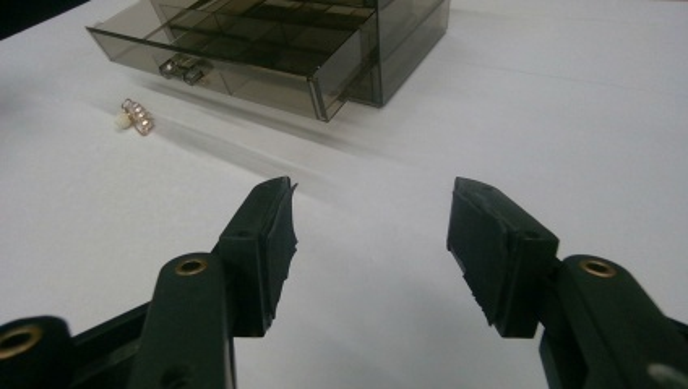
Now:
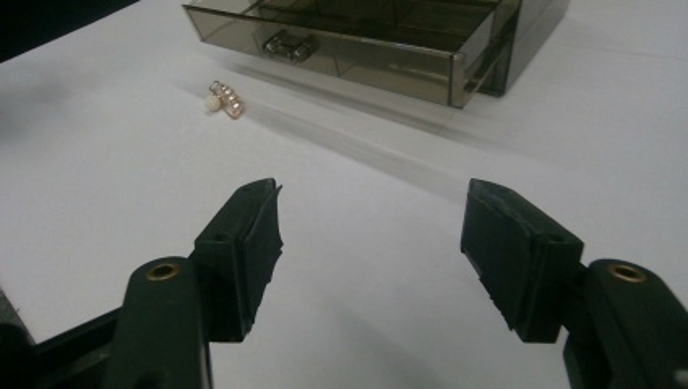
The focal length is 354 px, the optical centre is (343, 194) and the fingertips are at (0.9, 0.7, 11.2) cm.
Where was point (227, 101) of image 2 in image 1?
[136, 119]
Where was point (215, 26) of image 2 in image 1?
[121, 48]
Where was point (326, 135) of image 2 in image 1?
[227, 148]
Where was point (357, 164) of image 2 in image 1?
[250, 174]
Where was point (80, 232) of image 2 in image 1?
out of view
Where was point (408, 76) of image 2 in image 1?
[294, 91]
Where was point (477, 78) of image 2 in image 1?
[348, 93]
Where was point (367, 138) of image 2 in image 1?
[262, 149]
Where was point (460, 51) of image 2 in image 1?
[314, 75]
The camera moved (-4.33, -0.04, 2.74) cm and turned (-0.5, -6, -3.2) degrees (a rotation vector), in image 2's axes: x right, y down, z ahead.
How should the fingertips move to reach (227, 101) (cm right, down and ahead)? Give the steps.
Same point in image 1: (136, 119)
Lens distortion: small
Corrected for the turn = (136, 119) rotated by (0.5, 6, 3.2) degrees = (187, 110)
Shift in x = 187 − 227 = -40 px
Pixels from centre = 187 − 343 = -156 px
Depth = (focal length × move right − pixels from centre × move ahead) / shift = (354 × (-4.33) − (-156) × 2.74) / (-40) = (-1532.82 − (-427.44)) / (-40) = -1105.38 / (-40) = 27.6 cm
Right of the camera = (x − centre x) × depth / focal length = (227 − 343) × 27.6 / 354 = -9.0 cm
Down from the camera = (y − centre y) × depth / focal length = (101 − 194) × 27.6 / 354 = -7.3 cm
Offset = (right, down, depth) − fingertips = (-9.0, -7.3, 27.6) − (0.9, 0.7, 11.2) = (-9.9, -8.0, 16.4) cm
If I closed now, would that point be between the fingertips? no
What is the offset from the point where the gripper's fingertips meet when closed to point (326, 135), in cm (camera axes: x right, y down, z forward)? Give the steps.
Same point in image 1: (227, 148)
Lens distortion: small
Corrected for the turn = (227, 148) rotated by (0.5, 6, 3.2) degrees = (269, 141)
Shift in x = 269 − 326 = -57 px
Pixels from centre = 269 − 343 = -74 px
Depth = (focal length × move right − pixels from centre × move ahead) / shift = (354 × (-4.33) − (-74) × 2.74) / (-57) = (-1532.82 − (-202.76)) / (-57) = -1330.06 / (-57) = 23.3 cm
Right of the camera = (x − centre x) × depth / focal length = (326 − 343) × 23.3 / 354 = -1.1 cm
Down from the camera = (y − centre y) × depth / focal length = (135 − 194) × 23.3 / 354 = -3.9 cm
Offset = (right, down, depth) − fingertips = (-1.1, -3.9, 23.3) − (0.9, 0.7, 11.2) = (-2.0, -4.6, 12.1) cm
If I closed now, would that point be between the fingertips? no
